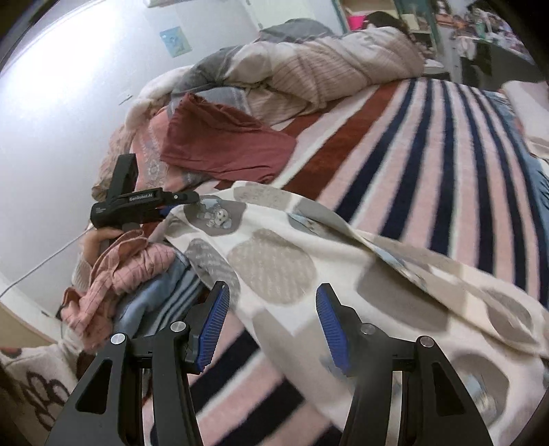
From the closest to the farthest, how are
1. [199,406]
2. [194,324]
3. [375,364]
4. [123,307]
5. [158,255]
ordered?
[375,364], [194,324], [199,406], [123,307], [158,255]

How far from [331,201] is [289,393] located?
0.822ft

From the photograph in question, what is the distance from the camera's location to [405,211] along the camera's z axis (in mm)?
238

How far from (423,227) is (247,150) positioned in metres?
0.369

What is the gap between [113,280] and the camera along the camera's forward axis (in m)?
0.178

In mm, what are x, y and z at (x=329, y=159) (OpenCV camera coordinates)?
(112, -137, 364)

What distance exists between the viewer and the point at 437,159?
10.64 inches

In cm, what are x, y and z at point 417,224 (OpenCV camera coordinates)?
(18.7, -1.1, 21.9)

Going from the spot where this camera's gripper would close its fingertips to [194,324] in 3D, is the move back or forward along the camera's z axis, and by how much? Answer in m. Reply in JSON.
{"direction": "back", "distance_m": 0.046}

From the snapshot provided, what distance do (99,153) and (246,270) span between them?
2069mm

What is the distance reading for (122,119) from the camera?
1.436 metres

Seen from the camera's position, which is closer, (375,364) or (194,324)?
(375,364)

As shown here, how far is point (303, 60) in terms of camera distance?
415 mm

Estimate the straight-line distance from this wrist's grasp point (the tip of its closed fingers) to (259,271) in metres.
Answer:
0.118

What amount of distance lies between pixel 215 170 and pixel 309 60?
400mm

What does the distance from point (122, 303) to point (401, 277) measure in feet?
1.009

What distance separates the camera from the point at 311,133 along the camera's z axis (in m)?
0.453

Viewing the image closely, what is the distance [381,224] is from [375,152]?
0.581 ft

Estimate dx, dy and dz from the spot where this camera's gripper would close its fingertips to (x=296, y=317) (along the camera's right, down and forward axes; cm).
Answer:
(2.6, 4.8, 6.9)

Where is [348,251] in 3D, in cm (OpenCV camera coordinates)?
(8.9, 2.1, 22.5)

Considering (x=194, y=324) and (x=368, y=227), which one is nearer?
(x=194, y=324)

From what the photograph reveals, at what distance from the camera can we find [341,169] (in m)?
0.335

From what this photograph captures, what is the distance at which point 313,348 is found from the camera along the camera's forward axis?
0.173 m

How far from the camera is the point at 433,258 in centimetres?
18.1

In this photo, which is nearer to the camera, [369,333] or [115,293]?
[369,333]

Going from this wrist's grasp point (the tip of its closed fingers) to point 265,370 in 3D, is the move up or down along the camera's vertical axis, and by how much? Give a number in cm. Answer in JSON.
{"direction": "down", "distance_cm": 9.8}

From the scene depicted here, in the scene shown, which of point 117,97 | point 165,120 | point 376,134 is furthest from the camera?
point 117,97
